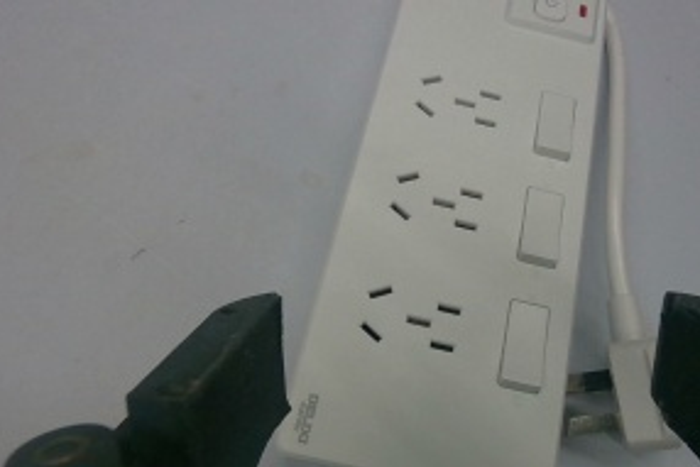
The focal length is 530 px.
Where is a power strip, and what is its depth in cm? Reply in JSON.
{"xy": [454, 233], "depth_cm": 18.6}
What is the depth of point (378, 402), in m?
0.165
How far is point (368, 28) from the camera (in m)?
0.240
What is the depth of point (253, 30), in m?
0.232
